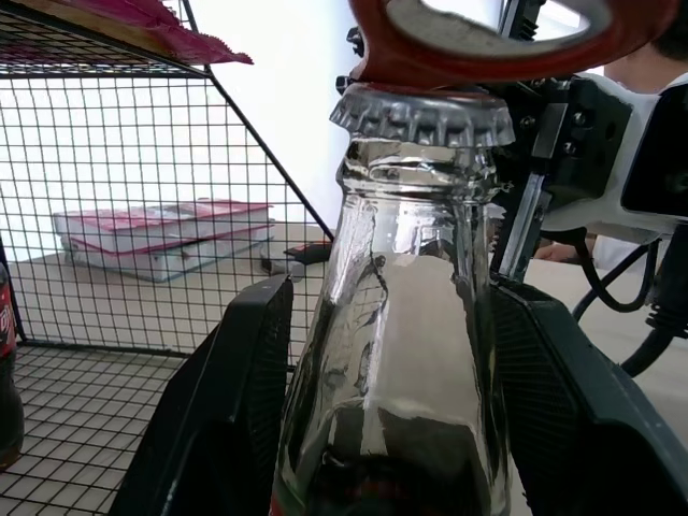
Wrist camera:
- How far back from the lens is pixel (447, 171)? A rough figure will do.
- Depth: 3 inches.
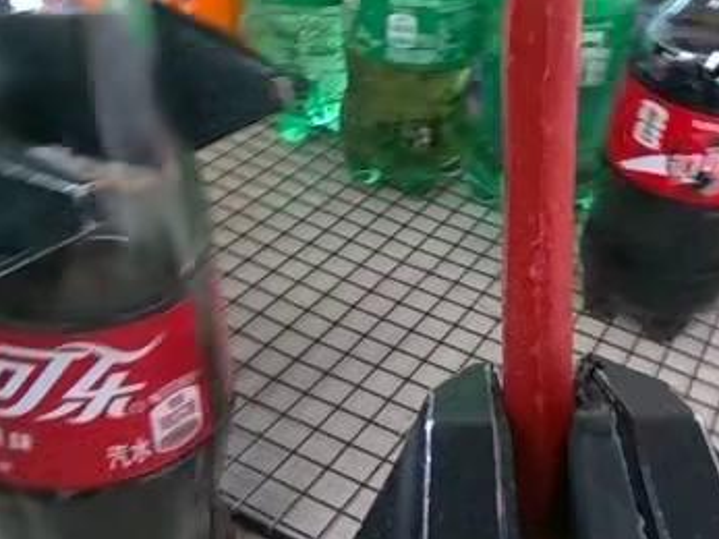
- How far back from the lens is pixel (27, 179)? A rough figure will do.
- Depth: 4 inches.
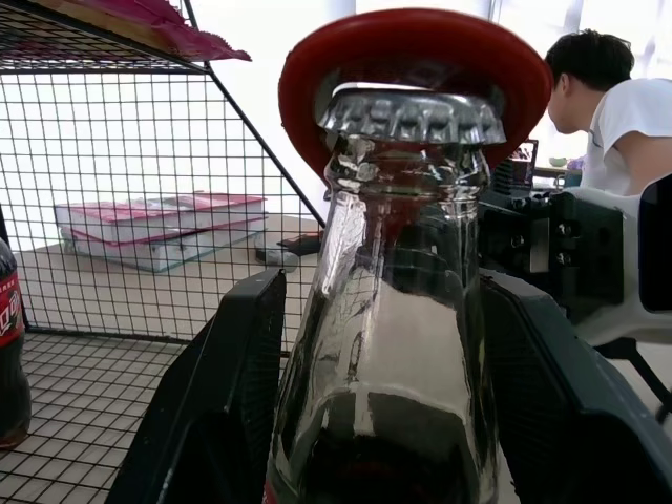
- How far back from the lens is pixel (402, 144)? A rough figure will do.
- Depth: 3 inches.
